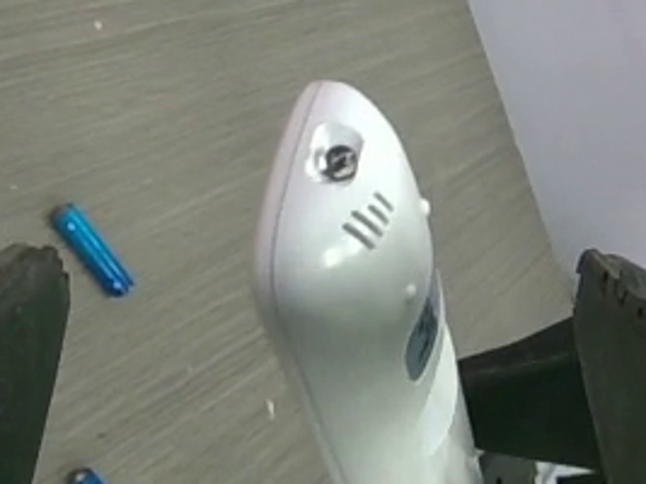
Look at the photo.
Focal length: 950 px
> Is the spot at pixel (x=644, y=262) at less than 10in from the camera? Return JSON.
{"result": false}
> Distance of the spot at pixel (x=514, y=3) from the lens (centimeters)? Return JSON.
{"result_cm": 72.4}
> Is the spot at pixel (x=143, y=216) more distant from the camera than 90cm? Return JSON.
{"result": false}
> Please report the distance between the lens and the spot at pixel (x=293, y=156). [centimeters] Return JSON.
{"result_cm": 14.0}
